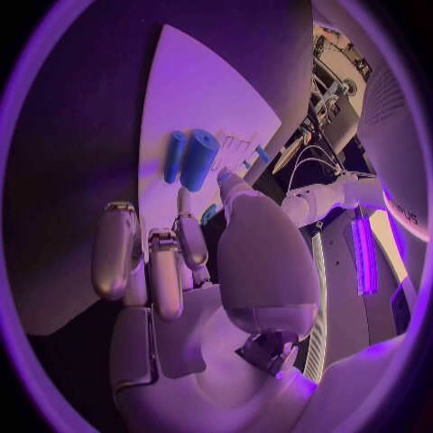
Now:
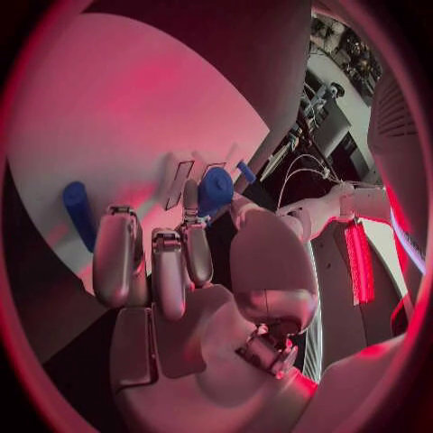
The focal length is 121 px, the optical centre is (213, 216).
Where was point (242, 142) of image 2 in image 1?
[260, 131]
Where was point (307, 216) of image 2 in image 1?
[313, 199]
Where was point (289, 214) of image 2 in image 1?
[297, 195]
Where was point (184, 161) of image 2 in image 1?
[228, 137]
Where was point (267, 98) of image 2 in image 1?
[279, 98]
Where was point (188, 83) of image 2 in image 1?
[235, 91]
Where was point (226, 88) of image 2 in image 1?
[253, 94]
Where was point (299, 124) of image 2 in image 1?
[310, 118]
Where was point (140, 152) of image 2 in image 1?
[206, 126]
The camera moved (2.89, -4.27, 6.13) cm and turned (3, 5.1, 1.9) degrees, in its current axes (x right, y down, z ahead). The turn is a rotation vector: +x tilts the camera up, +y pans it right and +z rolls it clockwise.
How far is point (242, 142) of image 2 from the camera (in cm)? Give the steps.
In image 1: (260, 131)
Lens distortion: too large to triangulate
Depth ~ 19.4 cm
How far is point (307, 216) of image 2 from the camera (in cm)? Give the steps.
In image 1: (313, 199)
Lens distortion: too large to triangulate
Depth ~ 29.9 cm
